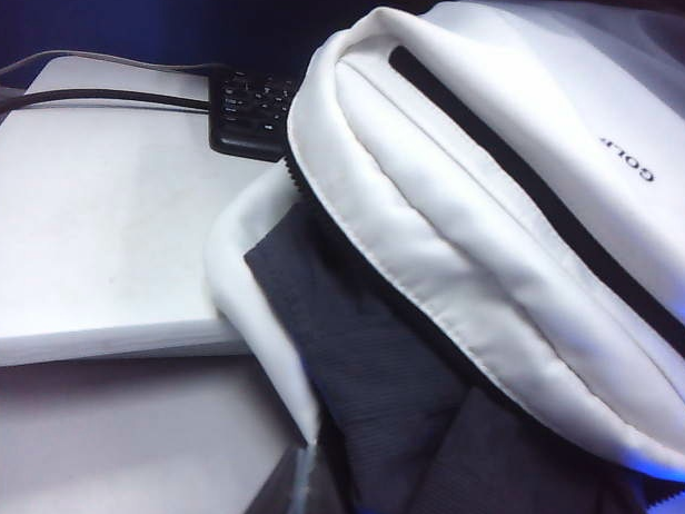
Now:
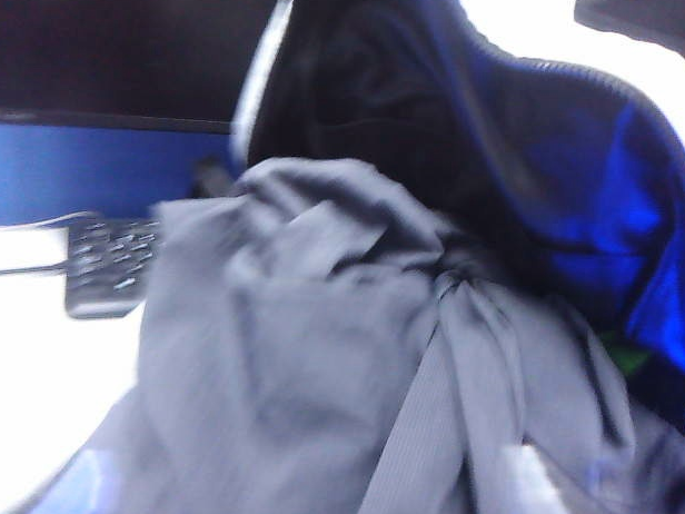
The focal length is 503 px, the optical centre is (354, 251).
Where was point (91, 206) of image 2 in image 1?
[228, 58]
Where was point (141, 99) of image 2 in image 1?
out of view
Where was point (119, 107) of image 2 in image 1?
out of view
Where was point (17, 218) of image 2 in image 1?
[161, 58]
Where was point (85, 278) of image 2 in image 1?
[229, 116]
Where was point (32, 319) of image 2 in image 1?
[184, 144]
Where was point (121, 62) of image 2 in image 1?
out of view
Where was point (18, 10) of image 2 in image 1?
out of view
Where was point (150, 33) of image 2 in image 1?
out of view
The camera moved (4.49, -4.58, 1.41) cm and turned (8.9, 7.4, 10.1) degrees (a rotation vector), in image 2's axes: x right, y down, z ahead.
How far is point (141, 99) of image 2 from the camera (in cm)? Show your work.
In image 1: out of view, so can't triangulate
Depth by eye ≈ 45.9 cm
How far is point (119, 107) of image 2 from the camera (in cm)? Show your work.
In image 1: out of view, so can't triangulate
Depth by eye ≈ 45.4 cm
